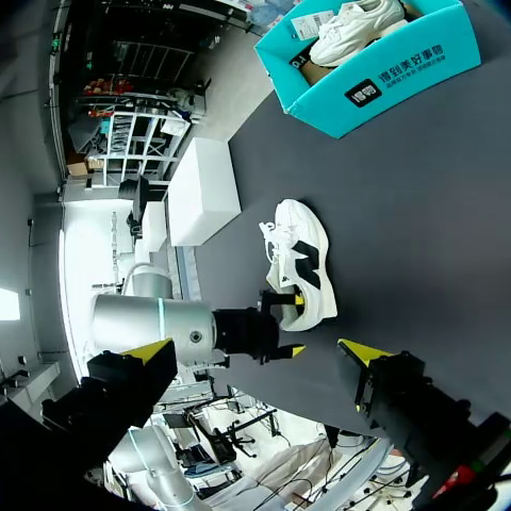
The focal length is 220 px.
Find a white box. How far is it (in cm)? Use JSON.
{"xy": [203, 202], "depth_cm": 64.7}
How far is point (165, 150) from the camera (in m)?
3.946
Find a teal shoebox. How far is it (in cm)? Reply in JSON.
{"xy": [339, 93], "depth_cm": 27.0}
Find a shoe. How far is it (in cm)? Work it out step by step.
Location: (296, 240)
Opposite edges: (271, 268), (325, 260)
Span in pixels = sqrt((325 - 271)**2 + (268 - 260)**2) = 55 px
Actual span ~ 11.5 cm
Depth = focal length * actual span / span in pixels = 220 * 11.5 / 55 = 46.0 cm
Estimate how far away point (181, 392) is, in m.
1.931
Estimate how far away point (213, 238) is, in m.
0.913
